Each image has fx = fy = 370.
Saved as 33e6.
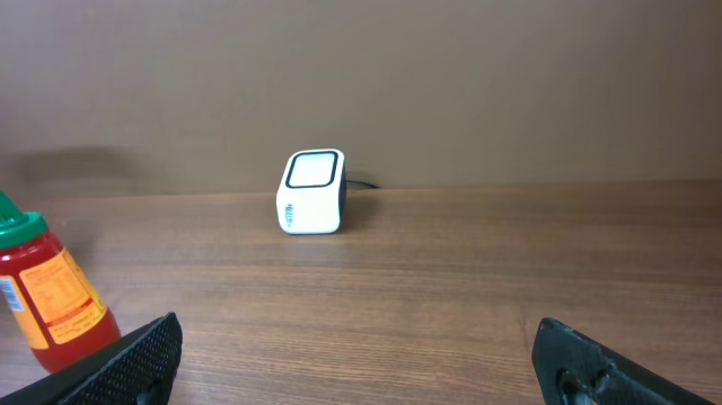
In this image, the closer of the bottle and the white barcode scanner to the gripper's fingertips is the bottle.
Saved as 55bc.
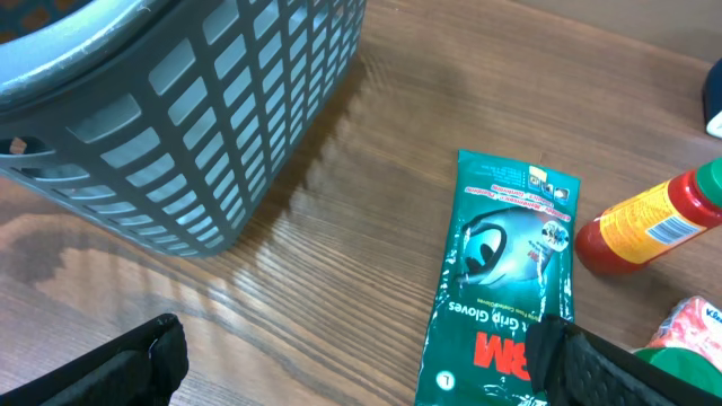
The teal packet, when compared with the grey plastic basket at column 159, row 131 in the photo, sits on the right.
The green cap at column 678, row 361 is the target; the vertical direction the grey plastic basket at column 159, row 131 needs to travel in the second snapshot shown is down.
